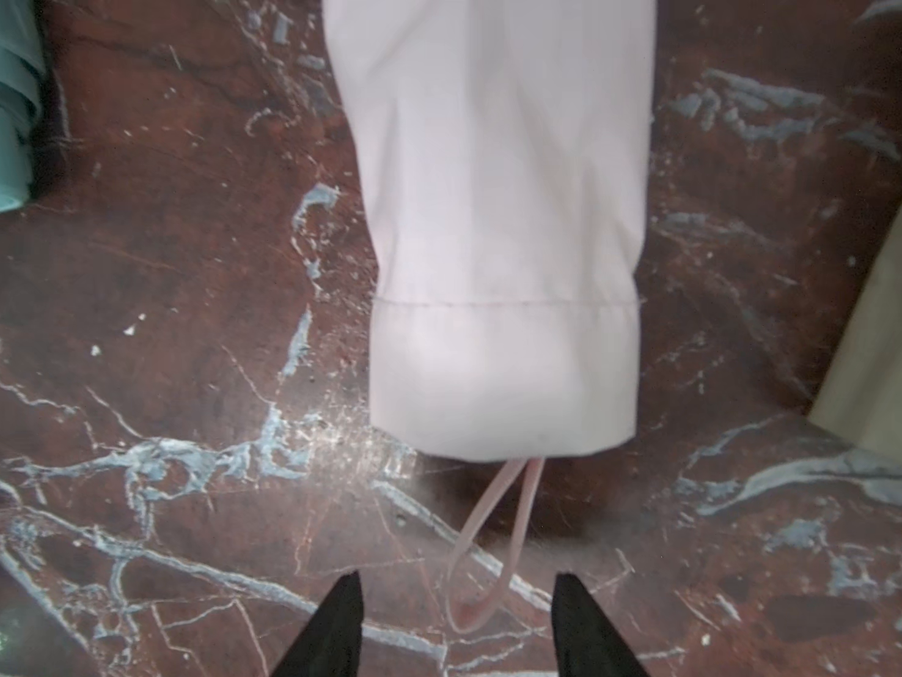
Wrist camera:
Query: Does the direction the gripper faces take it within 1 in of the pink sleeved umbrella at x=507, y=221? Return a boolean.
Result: false
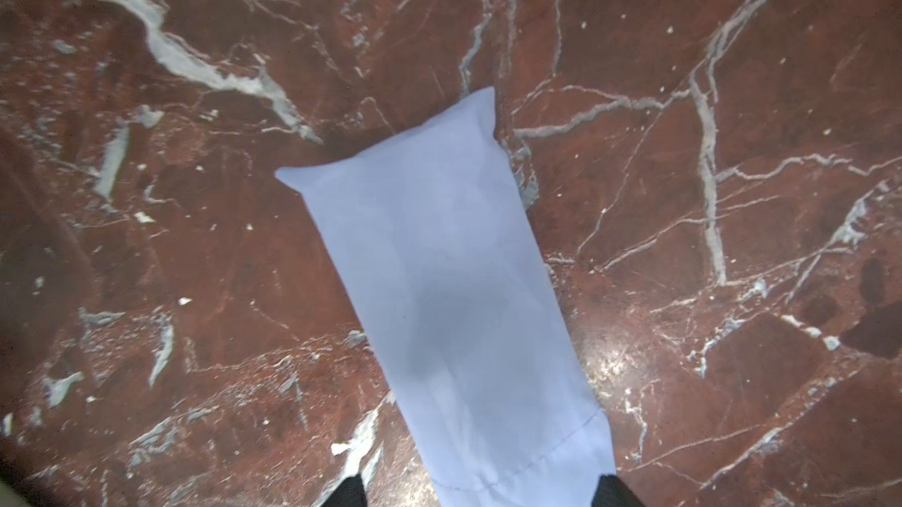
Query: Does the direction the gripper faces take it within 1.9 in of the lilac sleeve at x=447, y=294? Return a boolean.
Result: true
